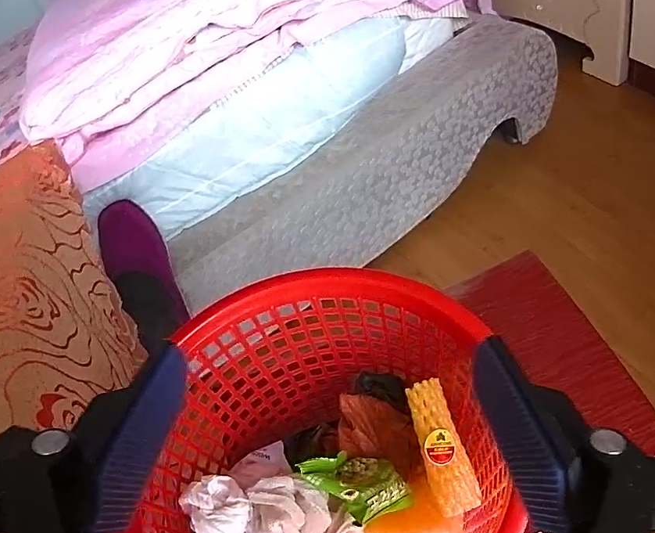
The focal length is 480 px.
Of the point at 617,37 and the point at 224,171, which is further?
the point at 617,37

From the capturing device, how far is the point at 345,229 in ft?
2.845

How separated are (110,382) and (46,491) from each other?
0.253 metres

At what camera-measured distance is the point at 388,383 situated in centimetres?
29.1

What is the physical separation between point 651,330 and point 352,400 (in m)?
0.695

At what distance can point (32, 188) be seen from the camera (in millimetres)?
348

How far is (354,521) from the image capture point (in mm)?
241

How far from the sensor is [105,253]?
2.191 feet

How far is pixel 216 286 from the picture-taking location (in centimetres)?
77.5

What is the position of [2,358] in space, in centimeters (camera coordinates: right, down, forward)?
(-17.6, 5.3, 21.6)

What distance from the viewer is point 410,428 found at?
27.3 cm

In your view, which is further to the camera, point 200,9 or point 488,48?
point 488,48

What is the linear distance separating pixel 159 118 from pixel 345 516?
63.2cm

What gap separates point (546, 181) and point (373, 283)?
901 millimetres

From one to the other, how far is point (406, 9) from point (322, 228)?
1.473ft

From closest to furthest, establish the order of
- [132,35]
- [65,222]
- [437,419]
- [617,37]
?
1. [437,419]
2. [65,222]
3. [132,35]
4. [617,37]

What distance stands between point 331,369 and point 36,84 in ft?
2.153

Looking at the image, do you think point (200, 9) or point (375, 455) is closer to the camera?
point (375, 455)

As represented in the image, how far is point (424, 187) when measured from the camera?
36.32 inches

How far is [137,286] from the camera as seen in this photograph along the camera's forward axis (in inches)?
24.88

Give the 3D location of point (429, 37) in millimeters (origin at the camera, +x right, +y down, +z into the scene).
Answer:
(206, -455, 874)

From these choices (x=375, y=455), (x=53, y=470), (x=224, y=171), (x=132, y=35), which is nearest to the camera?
(x=53, y=470)

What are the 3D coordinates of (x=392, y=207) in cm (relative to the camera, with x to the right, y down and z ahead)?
(12.4, -11.2, 90.3)
